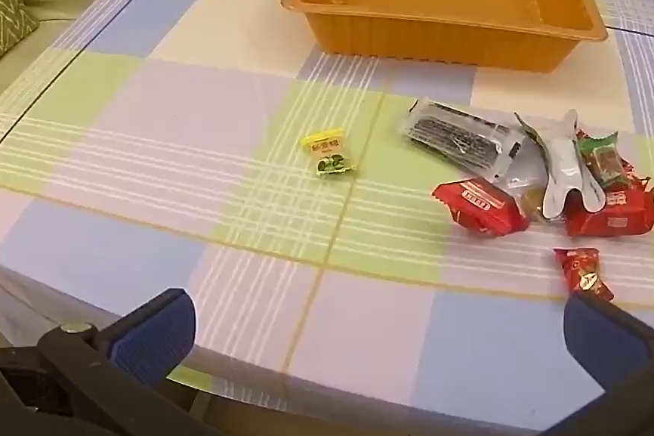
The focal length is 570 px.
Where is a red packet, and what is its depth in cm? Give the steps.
Position in the image: (476, 202)
Endpoints: (468, 229), (493, 185)
Size in the image = √((493 − 468)² + (229 − 185)²) = 51 px
Physical size ≈ 3.0 cm
Depth = focal length × physical size / size in the image = 570 × 3.0 / 51 = 33.5 cm
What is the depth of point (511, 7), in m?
0.567
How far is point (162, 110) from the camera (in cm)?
43.3
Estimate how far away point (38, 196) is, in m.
0.360
